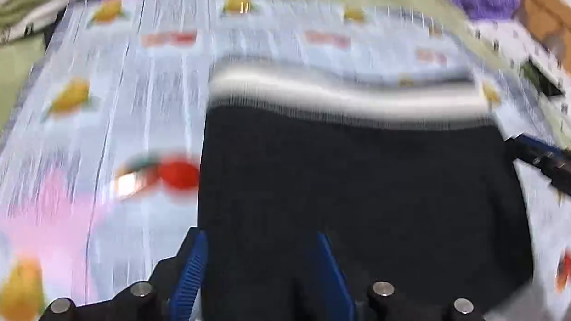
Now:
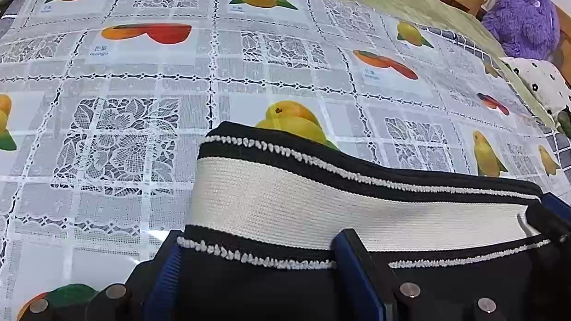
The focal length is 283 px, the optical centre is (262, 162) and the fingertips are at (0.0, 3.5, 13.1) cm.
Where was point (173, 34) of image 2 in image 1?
[186, 40]
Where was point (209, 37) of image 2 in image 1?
[208, 39]
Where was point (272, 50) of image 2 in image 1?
[248, 40]
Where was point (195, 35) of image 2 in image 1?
[200, 39]
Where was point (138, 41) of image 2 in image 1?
[166, 45]
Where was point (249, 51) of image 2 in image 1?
[234, 43]
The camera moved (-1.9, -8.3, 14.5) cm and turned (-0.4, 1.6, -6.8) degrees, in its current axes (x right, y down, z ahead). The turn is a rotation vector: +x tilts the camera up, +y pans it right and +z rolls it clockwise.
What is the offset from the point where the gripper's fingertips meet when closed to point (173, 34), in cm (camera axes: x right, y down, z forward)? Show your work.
Same point in image 1: (186, 40)
Lens distortion: significant, but it mostly cancels in the depth
With the camera's turn undone = (186, 40) rotated by (0.4, -1.6, 6.8) degrees = (193, 28)
Parallax in x = 193 - 173 = 20 px
Pixels from centre = 193 - 262 = -69 px
Depth = (focal length * move right - pixels from centre * move ahead) / parallax = (283 * (-1.9) - (-69) * 14.5) / 20 = (-537.7 - (-1000.5)) / 20 = 462.8 / 20 = 23.1 cm
Right of the camera: about -8.1 cm
Down from the camera: about -11.8 cm
From the fingertips = (right, down, depth) - fingertips = (-8.1, -11.8, 23.1) - (0.0, 3.5, 13.1) = (-8.1, -15.3, 10.0) cm
Between the fingers? no
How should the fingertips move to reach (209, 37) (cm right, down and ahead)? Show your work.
Same point in image 1: (208, 39)
Lens distortion: too large to triangulate
Depth by eye: about 22.7 cm
Right of the camera: about -4.6 cm
Down from the camera: about -11.0 cm
From the fingertips = (right, down, depth) - fingertips = (-4.6, -11.0, 22.7) - (0.0, 3.5, 13.1) = (-4.6, -14.5, 9.6) cm
Between the fingers? no
